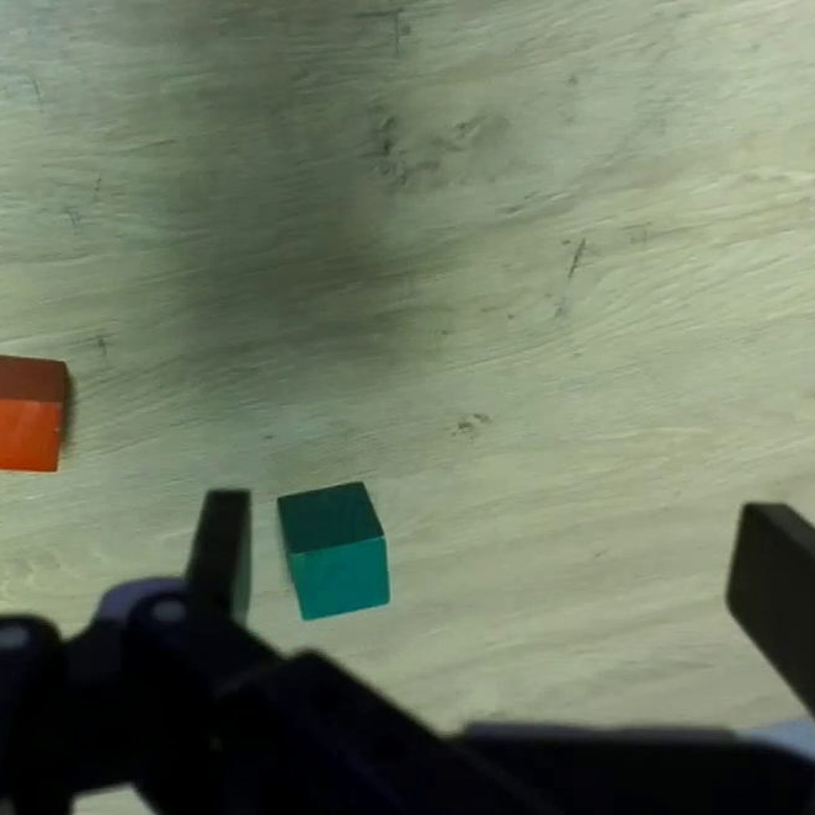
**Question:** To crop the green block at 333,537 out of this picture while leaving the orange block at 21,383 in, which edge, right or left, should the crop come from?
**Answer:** right

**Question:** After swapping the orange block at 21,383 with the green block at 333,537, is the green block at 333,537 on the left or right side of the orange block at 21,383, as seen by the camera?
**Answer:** left

